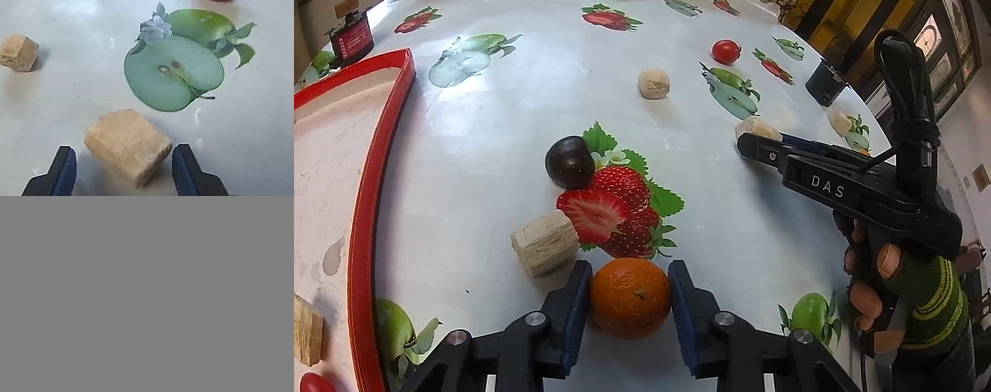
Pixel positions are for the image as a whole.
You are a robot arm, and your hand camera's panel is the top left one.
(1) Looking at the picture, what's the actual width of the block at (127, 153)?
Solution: 3.3 cm
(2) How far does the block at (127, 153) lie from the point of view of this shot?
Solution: 10.8 cm
